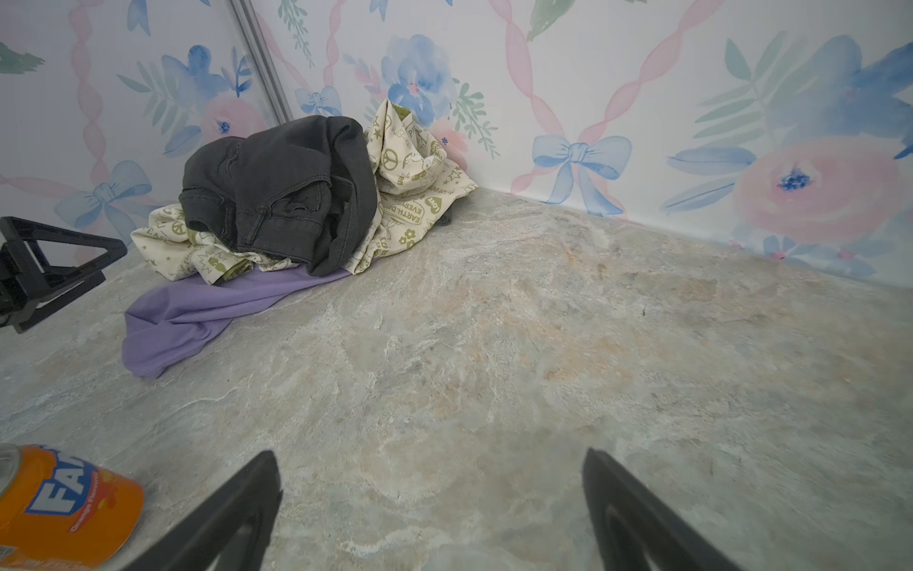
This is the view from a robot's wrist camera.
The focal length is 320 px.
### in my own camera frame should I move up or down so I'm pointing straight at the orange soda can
Down

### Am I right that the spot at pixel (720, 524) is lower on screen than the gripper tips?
Yes

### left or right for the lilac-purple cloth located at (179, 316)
Left

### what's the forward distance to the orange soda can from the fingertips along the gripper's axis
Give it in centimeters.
Approximately 8.1 cm

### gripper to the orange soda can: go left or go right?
Left

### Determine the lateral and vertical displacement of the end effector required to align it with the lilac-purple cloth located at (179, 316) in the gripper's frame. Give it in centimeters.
Left: 31.4 cm / down: 12.6 cm

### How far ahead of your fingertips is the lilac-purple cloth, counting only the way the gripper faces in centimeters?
Approximately 28.4 cm

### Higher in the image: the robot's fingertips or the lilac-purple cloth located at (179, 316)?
The lilac-purple cloth located at (179, 316)

